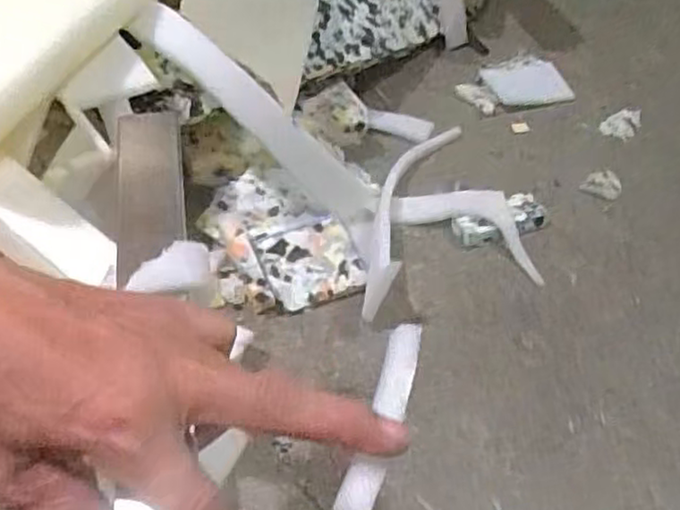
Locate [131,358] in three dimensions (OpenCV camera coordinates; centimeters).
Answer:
(-7.2, 3.6, 23.8)

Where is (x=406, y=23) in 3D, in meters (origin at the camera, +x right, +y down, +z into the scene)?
(0.088, -0.307, 0.935)

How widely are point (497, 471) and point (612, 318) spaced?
0.217 m

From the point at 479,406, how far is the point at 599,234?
0.287 m

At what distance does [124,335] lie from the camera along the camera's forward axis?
0.245m

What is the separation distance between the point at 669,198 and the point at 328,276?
1.435 feet

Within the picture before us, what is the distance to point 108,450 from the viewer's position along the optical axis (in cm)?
21.8

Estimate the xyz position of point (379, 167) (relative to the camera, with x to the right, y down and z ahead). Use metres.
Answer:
(0.049, -0.106, 0.854)

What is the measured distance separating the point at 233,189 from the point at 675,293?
18.39 inches

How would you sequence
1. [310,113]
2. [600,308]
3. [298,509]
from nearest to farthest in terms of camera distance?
[298,509] → [600,308] → [310,113]

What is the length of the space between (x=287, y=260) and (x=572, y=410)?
29.1 centimetres

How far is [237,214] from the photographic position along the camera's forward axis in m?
0.707

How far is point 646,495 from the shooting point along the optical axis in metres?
0.550

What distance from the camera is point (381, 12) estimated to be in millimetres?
881

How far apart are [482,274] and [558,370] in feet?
0.432

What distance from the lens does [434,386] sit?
1.975 ft

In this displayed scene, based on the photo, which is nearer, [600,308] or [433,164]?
[600,308]

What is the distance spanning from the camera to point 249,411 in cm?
23.7

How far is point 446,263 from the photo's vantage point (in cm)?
72.7

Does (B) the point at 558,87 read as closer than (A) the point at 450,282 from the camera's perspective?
No

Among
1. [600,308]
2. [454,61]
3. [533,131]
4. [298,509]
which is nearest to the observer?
[298,509]

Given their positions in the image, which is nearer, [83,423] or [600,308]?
[83,423]

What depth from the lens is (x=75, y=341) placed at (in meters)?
0.233
